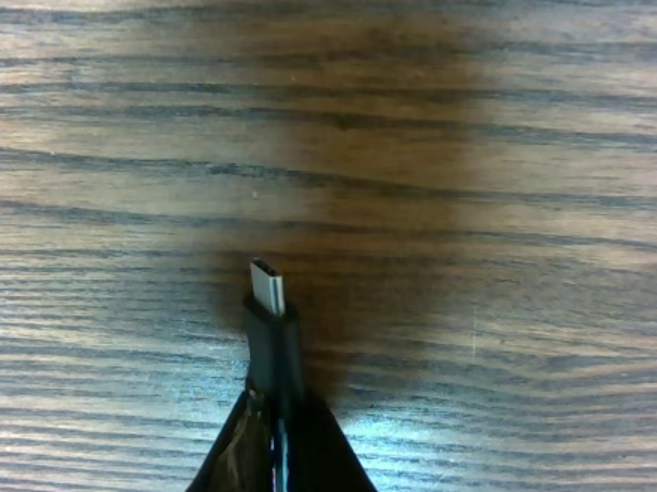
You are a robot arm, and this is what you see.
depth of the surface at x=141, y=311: 90 millimeters.
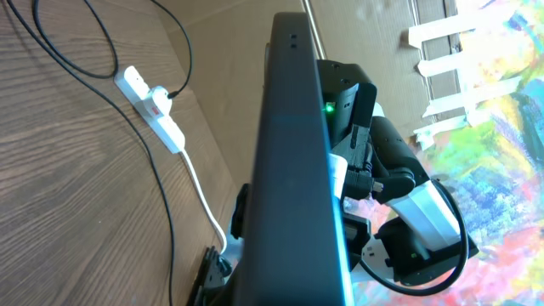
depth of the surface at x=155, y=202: 515 millimeters.
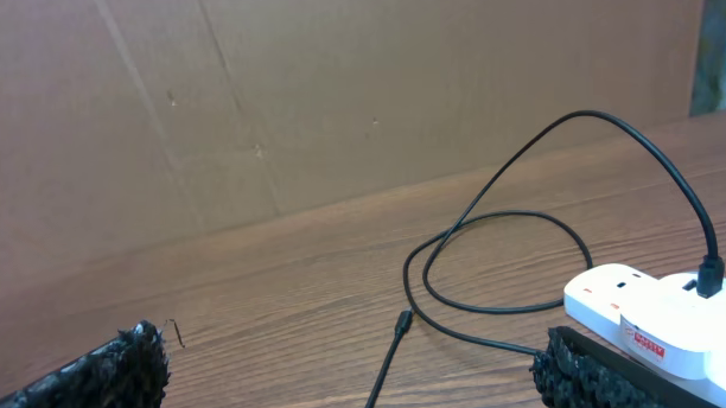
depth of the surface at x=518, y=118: 598 millimeters.
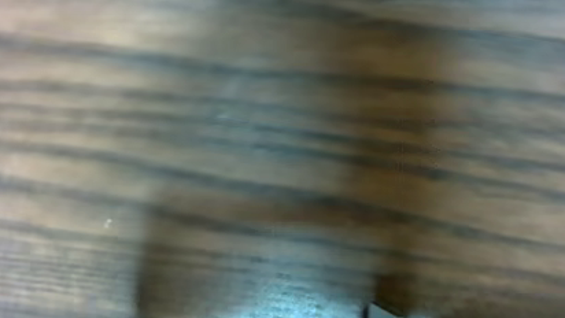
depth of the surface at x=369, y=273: 92 millimeters.
